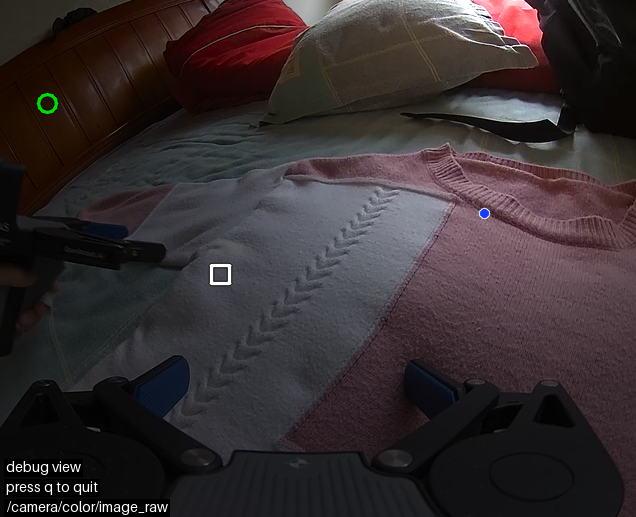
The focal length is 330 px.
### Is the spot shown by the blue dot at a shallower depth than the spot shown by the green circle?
Yes

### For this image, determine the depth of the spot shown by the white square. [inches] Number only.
9.2

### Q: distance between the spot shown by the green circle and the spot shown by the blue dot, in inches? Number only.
49.4

